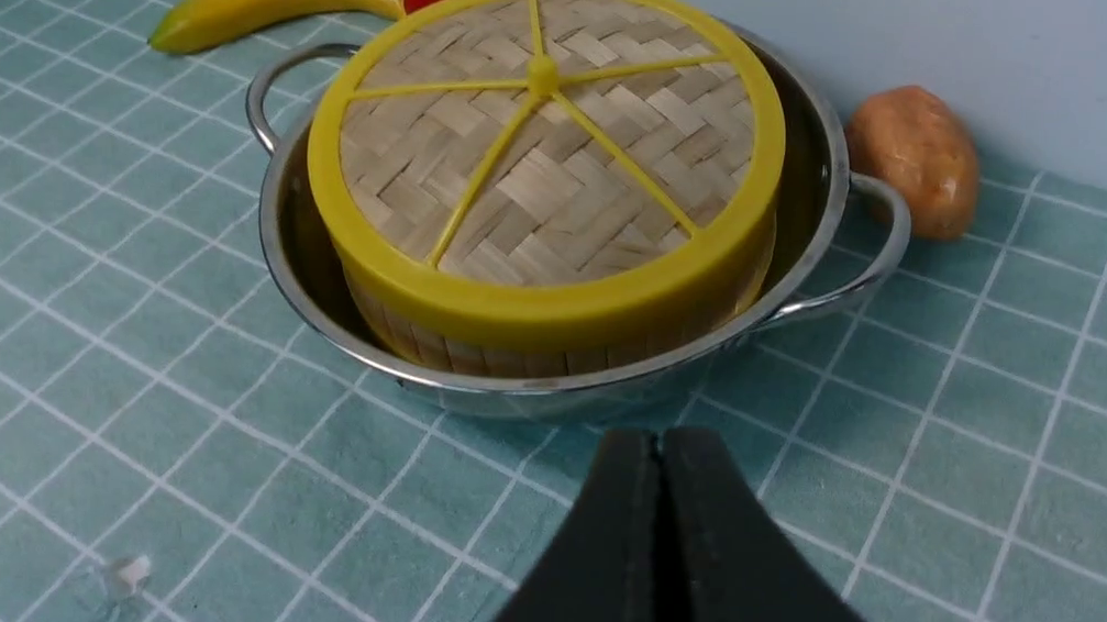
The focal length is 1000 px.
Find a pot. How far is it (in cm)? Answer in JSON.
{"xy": [590, 395], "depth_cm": 39.3}
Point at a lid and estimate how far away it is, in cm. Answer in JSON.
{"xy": [546, 151], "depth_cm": 43.2}
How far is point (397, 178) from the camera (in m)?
0.441
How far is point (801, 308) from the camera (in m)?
0.404
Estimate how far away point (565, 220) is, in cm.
41.6
